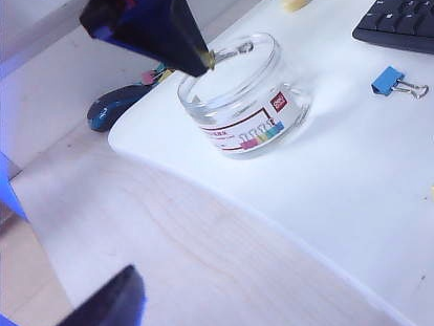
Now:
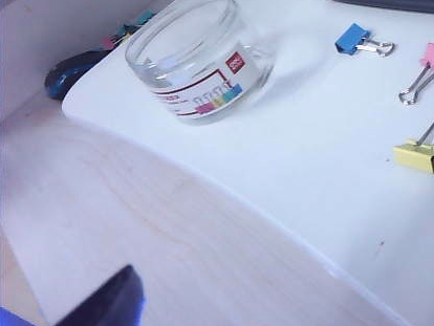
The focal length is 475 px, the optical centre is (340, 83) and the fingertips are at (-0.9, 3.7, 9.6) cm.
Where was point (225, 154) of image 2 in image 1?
[269, 188]
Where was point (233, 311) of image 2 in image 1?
out of view
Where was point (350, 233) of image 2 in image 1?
[392, 266]
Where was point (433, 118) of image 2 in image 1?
out of view
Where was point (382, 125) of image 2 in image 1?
[419, 165]
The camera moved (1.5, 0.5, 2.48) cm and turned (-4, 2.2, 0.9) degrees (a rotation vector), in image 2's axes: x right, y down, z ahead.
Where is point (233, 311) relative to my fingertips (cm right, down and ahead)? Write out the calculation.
Match in image 1: out of view, so can't triangulate
Depth by eye ≈ 32.1 cm
Right of the camera = (x - centre x) * depth / focal length = (233 - 340) * 32.1 / 475 = -7.2 cm
Down from the camera = (y - centre y) * depth / focal length = (311 - 83) * 32.1 / 475 = 15.4 cm
From the fingertips = (right, down, depth) - fingertips = (-7.2, 15.4, 32.1) - (-0.9, 3.7, 9.6) = (-6.3, 11.7, 22.5) cm
Between the fingers? no
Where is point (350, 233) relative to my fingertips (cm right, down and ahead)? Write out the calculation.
Match in image 1: (392, 266)
Lens distortion: small
Corrected for the turn = (392, 266) rotated by (4, -2.2, -0.9) degrees = (375, 228)
Shift in x = 375 - 350 = 25 px
Pixels from centre = 375 - 340 = 35 px
Depth = (focal length * move right - pixels from centre * move ahead) / shift = (475 * 1.5 - 35 * 2.48) / 25 = (712.5 - 86.8) / 25 = 625.7 / 25 = 25.0 cm
Right of the camera = (x - centre x) * depth / focal length = (350 - 340) * 25.0 / 475 = 0.5 cm
Down from the camera = (y - centre y) * depth / focal length = (233 - 83) * 25.0 / 475 = 7.9 cm
From the fingertips = (right, down, depth) - fingertips = (0.5, 7.9, 25.0) - (-0.9, 3.7, 9.6) = (1.4, 4.2, 15.4) cm
Between the fingers? no
